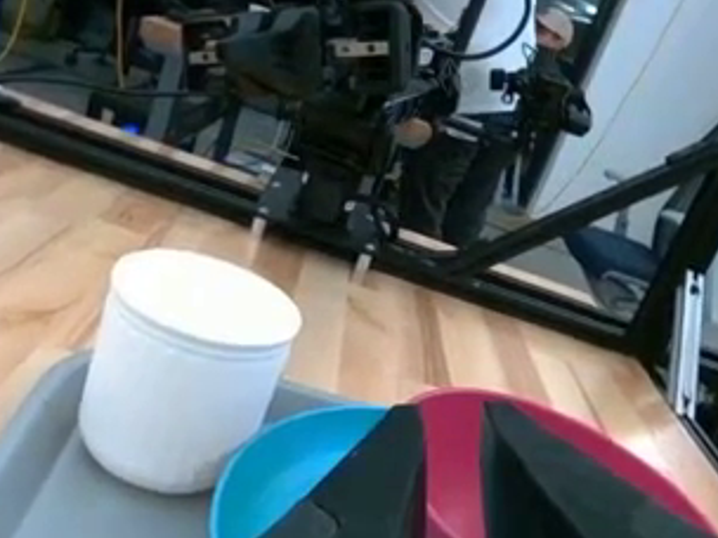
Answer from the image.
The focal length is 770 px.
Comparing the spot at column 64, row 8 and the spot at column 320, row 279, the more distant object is the spot at column 64, row 8.
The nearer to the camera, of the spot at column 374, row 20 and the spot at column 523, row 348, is the spot at column 374, row 20.
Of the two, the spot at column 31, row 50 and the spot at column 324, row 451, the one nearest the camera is the spot at column 324, row 451.
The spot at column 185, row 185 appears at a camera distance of 0.742 m.
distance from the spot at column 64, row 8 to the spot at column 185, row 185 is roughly 3.615 m
